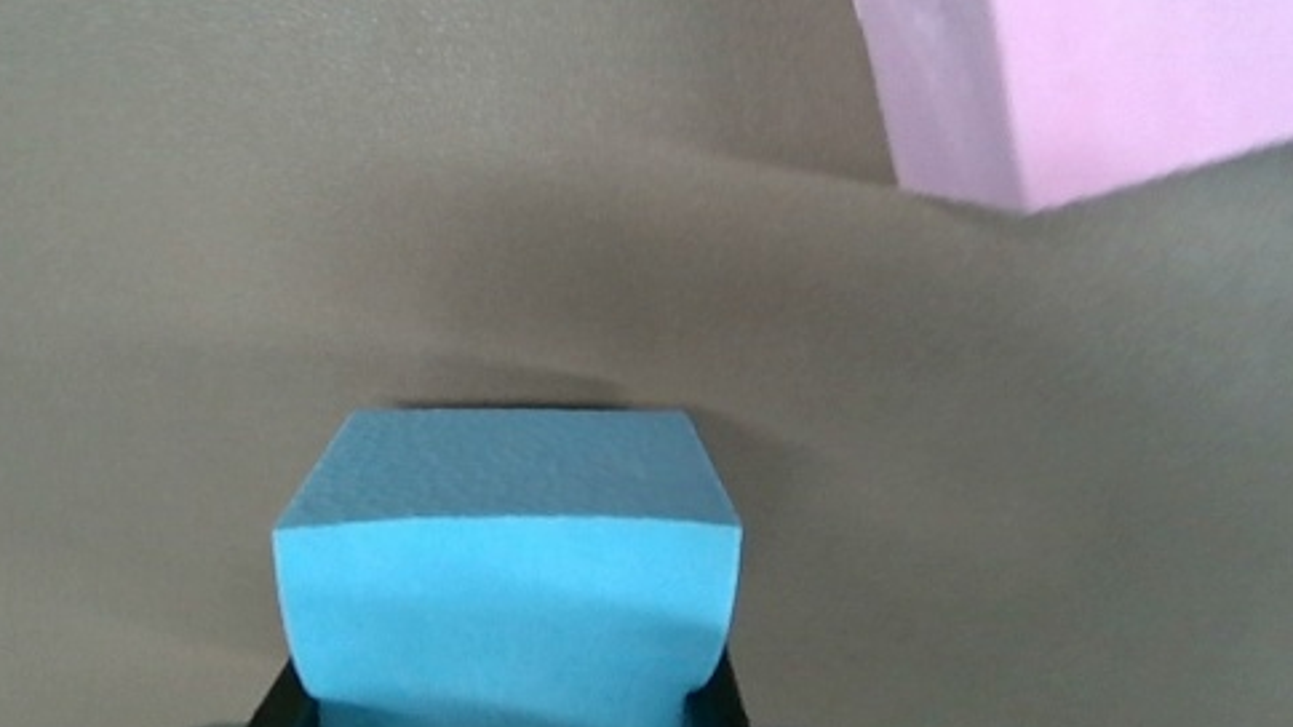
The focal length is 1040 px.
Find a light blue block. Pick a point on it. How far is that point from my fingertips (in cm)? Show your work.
Where the fingertips would meet: pixel (512, 715), depth ≈ 16.4 cm
Light blue block: pixel (506, 581), depth ≈ 12.8 cm
Forward = object depth - fingertip depth = 12.8 - 16.4 = -3.6 cm
Right of the fingertips ≈ 0.2 cm
Down from the fingertips ≈ -3.0 cm
Distance = √(forward² + right² + down²) = √((-3.6)² + 0.2² + (-3.0)²) = 4.7 cm
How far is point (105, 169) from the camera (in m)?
0.194
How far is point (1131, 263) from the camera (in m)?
0.196
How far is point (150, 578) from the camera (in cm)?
21.0
